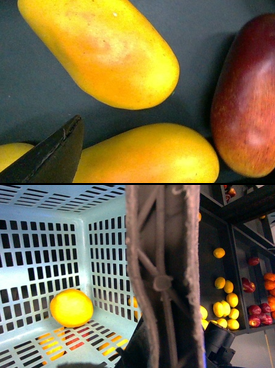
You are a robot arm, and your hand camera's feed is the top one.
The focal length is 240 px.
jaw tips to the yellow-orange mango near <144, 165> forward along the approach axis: 2.6 cm
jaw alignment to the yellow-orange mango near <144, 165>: Left: 1.9 cm and down: 5.7 cm
